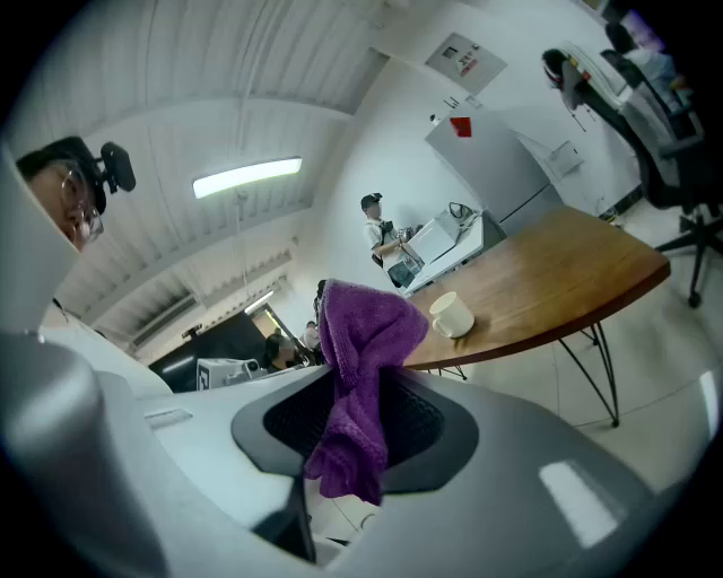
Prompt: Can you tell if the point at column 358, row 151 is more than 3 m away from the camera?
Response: No.

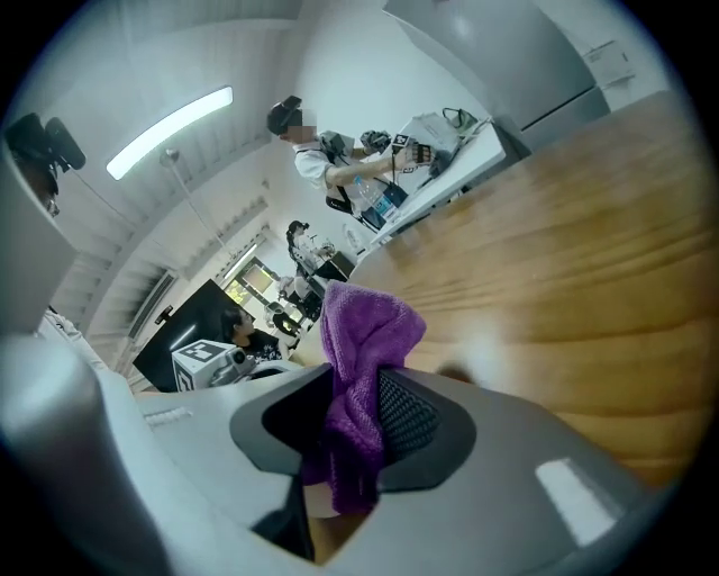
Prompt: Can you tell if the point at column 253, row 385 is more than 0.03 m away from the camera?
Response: Yes.

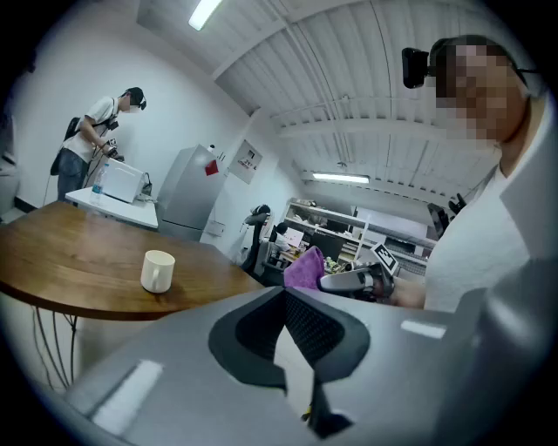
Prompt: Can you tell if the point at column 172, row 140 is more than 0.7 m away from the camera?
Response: Yes.

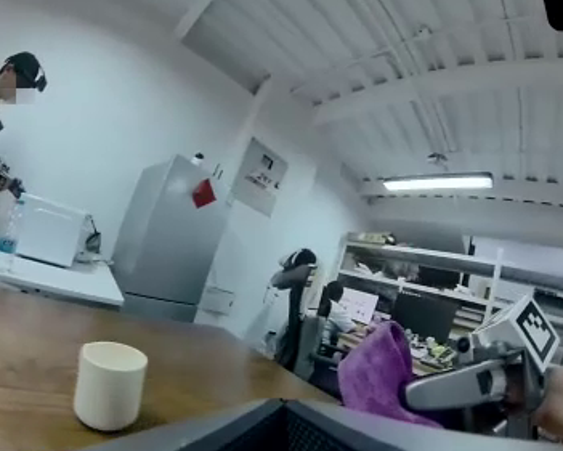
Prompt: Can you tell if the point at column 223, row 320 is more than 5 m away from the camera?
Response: No.

